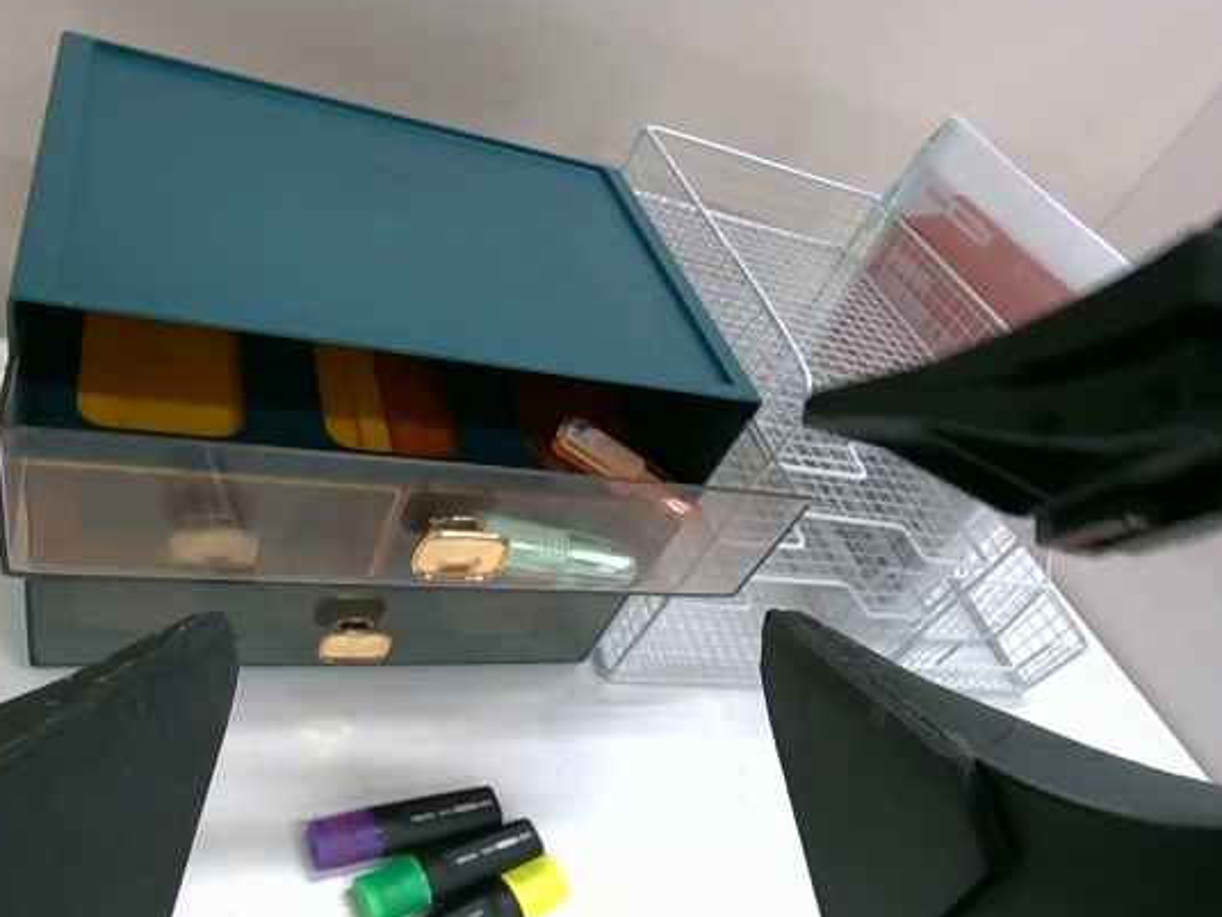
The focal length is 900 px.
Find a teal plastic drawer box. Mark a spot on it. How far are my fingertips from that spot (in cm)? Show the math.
Where the fingertips would meet: at (491, 630), depth ≈ 14.9 cm
Teal plastic drawer box: at (315, 325), depth ≈ 35.4 cm
Forward = object depth - fingertip depth = 35.4 - 14.9 = 20.5 cm
Right of the fingertips ≈ -7.8 cm
Down from the fingertips ≈ -9.9 cm
Total distance = √(forward² + right² + down²) = √(20.5² + (-7.8)² + (-9.9)²) = 24.1 cm
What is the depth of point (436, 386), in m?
0.481
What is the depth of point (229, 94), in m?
0.461
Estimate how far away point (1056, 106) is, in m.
0.736
